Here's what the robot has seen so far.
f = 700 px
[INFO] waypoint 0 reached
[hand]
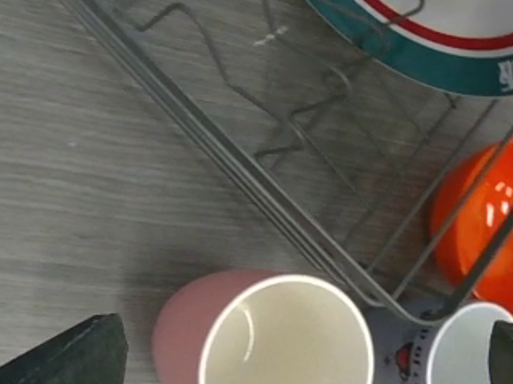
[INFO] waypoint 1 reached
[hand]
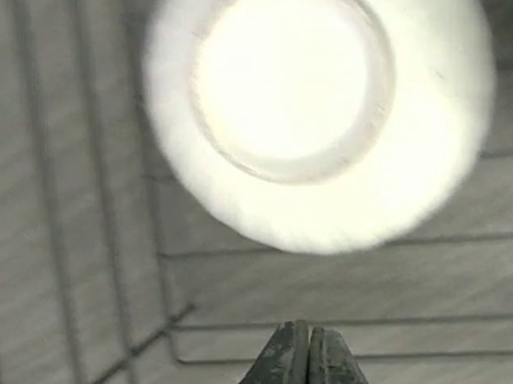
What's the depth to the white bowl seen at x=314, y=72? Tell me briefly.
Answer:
Somewhere near 194 mm.
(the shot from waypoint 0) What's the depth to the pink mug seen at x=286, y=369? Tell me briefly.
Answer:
It's 348 mm away.
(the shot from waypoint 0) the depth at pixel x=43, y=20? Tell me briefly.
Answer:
351 mm from the camera.
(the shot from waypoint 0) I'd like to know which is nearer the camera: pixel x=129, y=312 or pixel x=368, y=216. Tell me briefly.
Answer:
Going with pixel x=129, y=312.
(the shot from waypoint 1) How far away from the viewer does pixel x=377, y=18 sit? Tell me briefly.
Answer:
Looks like 193 mm.
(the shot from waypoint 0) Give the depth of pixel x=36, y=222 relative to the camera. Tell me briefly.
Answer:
Roughly 345 mm.
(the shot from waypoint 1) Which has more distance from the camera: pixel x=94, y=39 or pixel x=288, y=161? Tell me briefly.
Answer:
Pixel x=94, y=39 is deeper.
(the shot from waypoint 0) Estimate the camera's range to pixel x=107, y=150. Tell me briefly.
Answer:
Estimated at 361 mm.
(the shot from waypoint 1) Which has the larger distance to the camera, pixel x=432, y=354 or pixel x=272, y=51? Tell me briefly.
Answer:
It's pixel x=432, y=354.
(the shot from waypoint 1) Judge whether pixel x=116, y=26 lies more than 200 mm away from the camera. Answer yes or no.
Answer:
Yes
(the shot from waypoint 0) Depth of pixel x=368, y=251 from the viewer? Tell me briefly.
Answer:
I'd estimate 422 mm.
